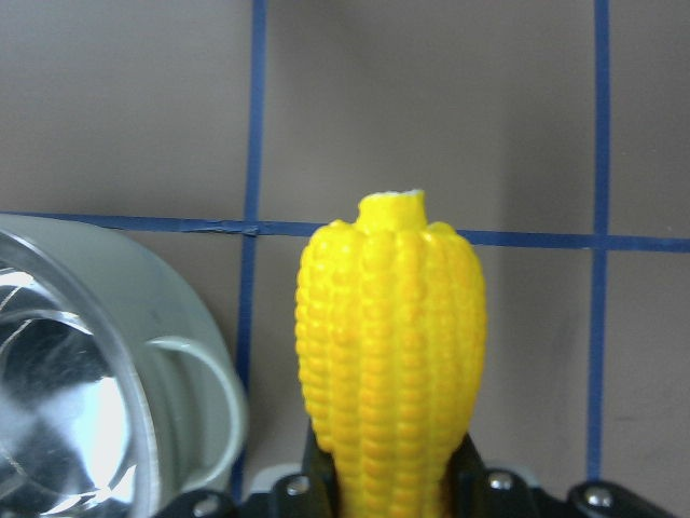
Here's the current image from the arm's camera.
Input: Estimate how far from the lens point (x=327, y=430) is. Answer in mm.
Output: Roughly 131 millimeters from the viewpoint.
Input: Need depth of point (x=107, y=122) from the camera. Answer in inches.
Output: Around 14.3 inches.
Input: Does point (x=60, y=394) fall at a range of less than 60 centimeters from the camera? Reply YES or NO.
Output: YES
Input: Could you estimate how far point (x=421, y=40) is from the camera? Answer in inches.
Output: 13.8 inches or so.
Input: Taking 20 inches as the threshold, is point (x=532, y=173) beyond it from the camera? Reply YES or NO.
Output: NO
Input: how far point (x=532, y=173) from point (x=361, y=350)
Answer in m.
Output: Close to 0.267 meters.
